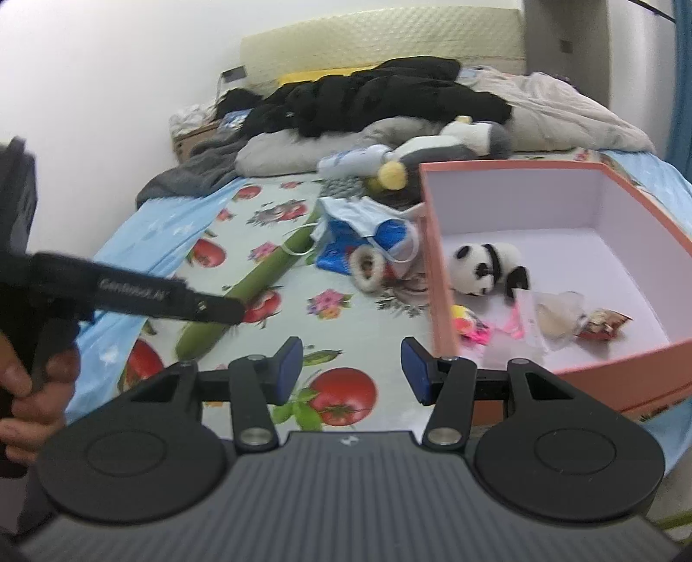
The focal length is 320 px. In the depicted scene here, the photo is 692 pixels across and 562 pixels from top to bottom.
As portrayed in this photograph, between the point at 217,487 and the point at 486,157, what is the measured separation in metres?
0.627

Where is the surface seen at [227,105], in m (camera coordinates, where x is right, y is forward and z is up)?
(-0.767, 1.700, 0.995)

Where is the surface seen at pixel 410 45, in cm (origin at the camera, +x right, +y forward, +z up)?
(35.8, 160.6, 135.1)

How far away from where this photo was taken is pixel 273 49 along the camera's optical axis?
165.3 centimetres

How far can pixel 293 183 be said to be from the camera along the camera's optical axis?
727mm

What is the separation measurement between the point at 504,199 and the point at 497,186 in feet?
0.080

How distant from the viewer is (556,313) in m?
0.292

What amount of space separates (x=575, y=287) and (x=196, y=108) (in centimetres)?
203.9

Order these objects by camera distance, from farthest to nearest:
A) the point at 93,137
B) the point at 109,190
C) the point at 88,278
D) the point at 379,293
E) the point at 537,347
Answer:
the point at 109,190, the point at 93,137, the point at 379,293, the point at 537,347, the point at 88,278

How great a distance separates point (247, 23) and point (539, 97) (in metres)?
1.826

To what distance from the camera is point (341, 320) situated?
1.253 feet

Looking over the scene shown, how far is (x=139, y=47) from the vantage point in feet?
3.913

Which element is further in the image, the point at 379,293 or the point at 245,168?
the point at 245,168

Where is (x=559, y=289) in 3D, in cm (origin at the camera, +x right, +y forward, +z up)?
(26.4, 34.7, -2.9)

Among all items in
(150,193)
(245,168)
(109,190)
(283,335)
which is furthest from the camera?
(109,190)

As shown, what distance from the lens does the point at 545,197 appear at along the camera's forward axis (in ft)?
1.377

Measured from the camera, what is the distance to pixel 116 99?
1.152 meters

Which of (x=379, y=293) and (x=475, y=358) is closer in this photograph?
(x=475, y=358)

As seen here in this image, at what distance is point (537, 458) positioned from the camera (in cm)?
4.4

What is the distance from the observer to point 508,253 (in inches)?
13.67

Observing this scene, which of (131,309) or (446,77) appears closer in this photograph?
(131,309)

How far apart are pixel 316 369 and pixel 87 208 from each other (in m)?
1.439

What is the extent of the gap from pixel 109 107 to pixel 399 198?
5.131ft
